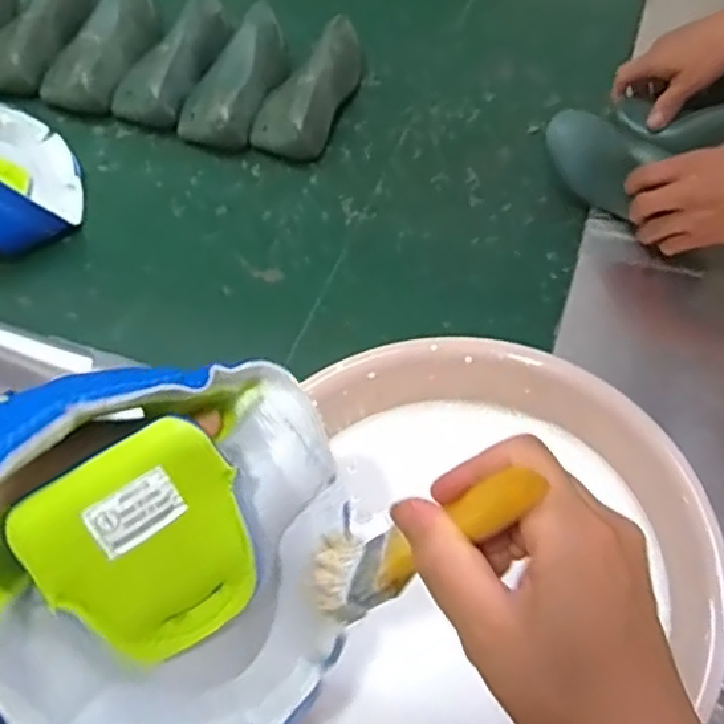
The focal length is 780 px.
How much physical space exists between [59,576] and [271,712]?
0.415 ft

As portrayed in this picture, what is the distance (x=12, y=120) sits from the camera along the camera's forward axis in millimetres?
894

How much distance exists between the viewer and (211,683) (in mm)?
366

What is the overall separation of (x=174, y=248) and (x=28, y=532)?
54.1 centimetres

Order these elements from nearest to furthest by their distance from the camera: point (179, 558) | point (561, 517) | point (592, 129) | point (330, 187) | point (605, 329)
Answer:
point (561, 517), point (179, 558), point (605, 329), point (592, 129), point (330, 187)

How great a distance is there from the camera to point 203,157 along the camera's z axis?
89.3 cm

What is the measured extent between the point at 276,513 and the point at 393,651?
17.8 cm

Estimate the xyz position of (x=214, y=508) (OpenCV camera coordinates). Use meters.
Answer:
(-0.060, 0.061, 0.327)

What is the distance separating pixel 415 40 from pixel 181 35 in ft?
0.930

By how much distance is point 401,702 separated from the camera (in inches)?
18.33

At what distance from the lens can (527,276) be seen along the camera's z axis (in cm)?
75.7

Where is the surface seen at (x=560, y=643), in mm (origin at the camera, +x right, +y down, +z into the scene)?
(65, 92, 245)

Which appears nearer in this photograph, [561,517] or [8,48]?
[561,517]

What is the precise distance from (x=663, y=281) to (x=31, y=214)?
611 millimetres

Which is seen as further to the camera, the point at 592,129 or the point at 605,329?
the point at 592,129

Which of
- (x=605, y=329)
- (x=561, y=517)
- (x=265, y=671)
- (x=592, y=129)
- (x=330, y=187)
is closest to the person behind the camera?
(x=561, y=517)

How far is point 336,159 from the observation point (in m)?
0.881

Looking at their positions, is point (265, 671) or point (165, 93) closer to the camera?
point (265, 671)

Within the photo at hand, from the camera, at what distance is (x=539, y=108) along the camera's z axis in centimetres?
90.1

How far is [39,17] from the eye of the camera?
95.1cm

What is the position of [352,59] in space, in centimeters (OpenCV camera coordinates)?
(-0.9, -36.2, 95.3)

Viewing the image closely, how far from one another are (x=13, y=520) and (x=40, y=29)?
0.818 metres

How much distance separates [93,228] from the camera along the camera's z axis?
834 millimetres
